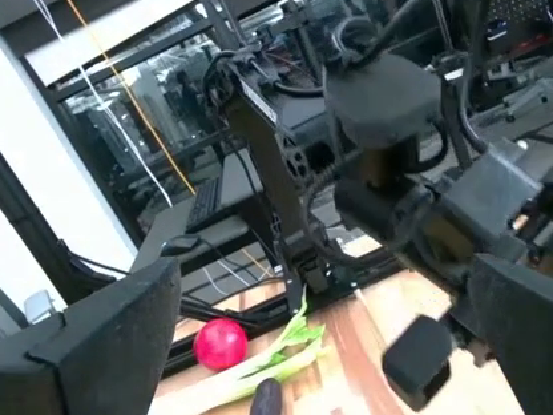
Tell me the depth offset from point (548,262) to point (107,75). I need it in metres.
Answer:
3.124 m
Tell me the depth offset from point (241,370) to point (32,119). I need it in metres.
Answer:
2.553 m
Tell me the depth offset from point (330,96) to point (242,232). I need it in metres.
Answer:
0.818 m
At what distance from the camera does point (364,104) appear in metres?
Answer:
0.263 m
